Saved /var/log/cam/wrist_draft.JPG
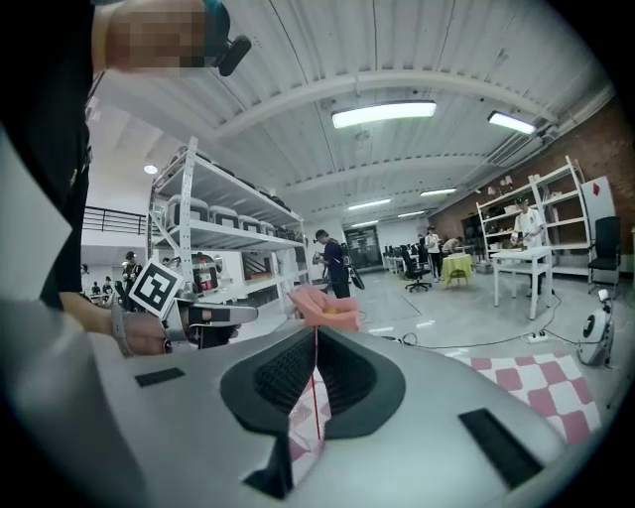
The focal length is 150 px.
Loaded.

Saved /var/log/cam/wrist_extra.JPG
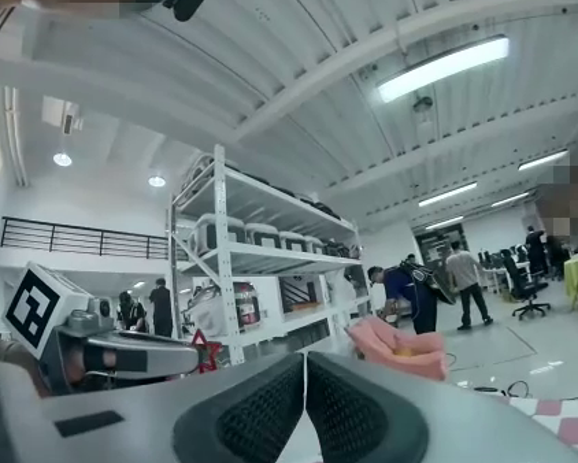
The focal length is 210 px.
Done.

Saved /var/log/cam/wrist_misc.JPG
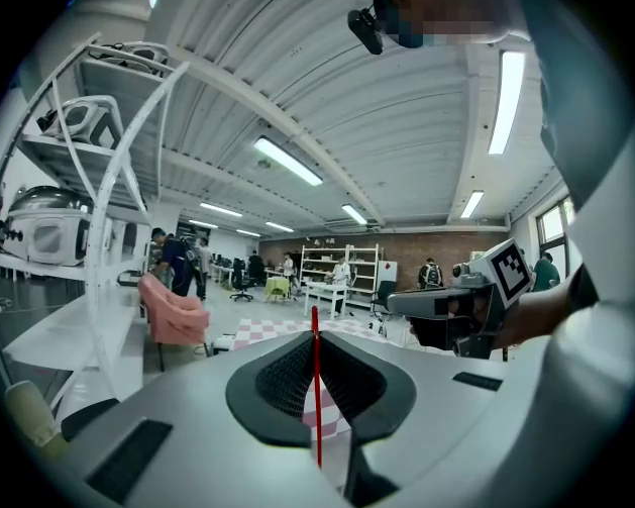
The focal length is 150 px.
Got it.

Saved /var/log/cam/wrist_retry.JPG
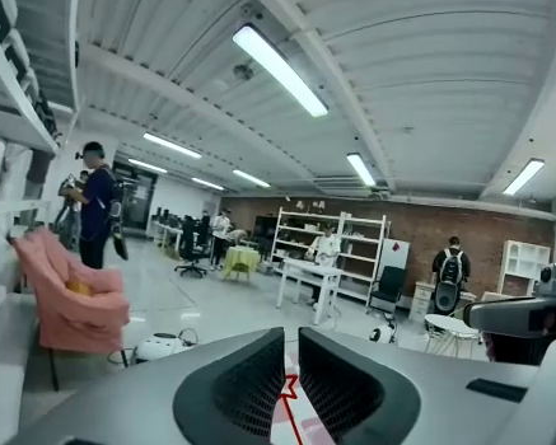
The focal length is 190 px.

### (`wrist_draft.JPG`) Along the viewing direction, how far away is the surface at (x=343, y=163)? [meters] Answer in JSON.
{"value_m": 2.73}

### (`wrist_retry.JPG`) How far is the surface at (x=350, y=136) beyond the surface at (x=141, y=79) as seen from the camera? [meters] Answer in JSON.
{"value_m": 0.88}

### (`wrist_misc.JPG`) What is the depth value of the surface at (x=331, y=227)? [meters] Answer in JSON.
{"value_m": 5.55}

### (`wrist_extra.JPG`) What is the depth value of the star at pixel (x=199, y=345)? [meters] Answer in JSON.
{"value_m": 0.18}

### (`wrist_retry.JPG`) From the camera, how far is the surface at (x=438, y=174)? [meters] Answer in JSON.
{"value_m": 3.10}

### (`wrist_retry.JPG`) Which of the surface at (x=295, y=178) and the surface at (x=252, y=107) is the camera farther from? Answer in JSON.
{"value": "surface at (x=295, y=178)"}

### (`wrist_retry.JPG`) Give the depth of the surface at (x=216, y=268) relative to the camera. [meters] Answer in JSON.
{"value_m": 4.64}

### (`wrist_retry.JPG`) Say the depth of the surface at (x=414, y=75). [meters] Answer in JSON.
{"value_m": 1.40}

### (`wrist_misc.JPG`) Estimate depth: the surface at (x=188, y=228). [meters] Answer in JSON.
{"value_m": 4.82}

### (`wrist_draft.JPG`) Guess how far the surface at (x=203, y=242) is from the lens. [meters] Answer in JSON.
{"value_m": 1.09}

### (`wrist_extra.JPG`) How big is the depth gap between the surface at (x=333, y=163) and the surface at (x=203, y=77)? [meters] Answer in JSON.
{"value_m": 1.51}

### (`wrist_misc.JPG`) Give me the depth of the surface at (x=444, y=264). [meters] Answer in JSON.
{"value_m": 3.68}

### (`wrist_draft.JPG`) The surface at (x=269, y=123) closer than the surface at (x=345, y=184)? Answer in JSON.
{"value": true}

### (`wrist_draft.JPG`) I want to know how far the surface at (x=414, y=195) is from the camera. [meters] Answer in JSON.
{"value_m": 4.34}

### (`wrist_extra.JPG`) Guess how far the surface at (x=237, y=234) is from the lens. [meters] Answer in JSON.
{"value_m": 1.23}

